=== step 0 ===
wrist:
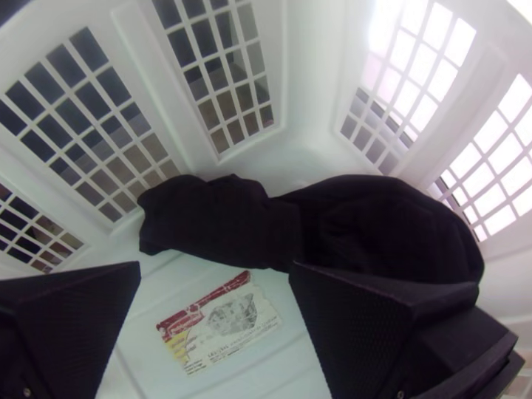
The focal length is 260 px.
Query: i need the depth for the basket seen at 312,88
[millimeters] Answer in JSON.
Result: {"estimate_mm": 268}
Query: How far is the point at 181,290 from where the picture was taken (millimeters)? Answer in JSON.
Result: {"estimate_mm": 237}
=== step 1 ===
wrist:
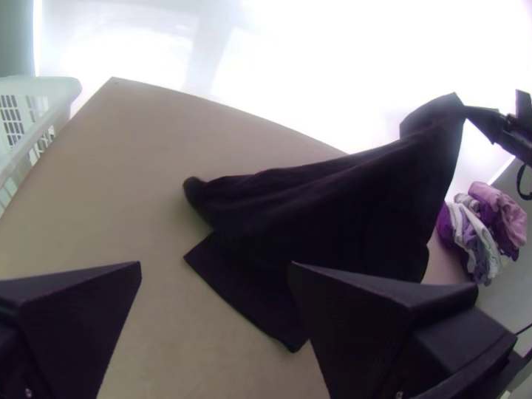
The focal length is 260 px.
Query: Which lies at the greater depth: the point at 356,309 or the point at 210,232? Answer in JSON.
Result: {"estimate": "point at 210,232"}
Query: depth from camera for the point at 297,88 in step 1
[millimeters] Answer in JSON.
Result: {"estimate_mm": 692}
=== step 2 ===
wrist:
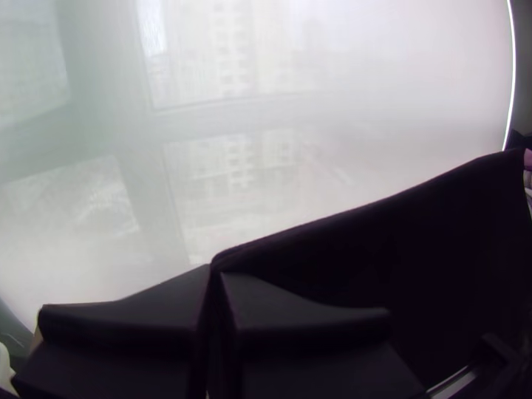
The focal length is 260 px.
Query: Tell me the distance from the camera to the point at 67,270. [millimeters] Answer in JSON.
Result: {"estimate_mm": 440}
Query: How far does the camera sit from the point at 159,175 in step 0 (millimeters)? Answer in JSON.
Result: {"estimate_mm": 257}
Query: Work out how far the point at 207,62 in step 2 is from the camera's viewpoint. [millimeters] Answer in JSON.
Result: {"estimate_mm": 324}
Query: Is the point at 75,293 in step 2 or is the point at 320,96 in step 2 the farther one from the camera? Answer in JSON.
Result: {"estimate": "point at 75,293 in step 2"}
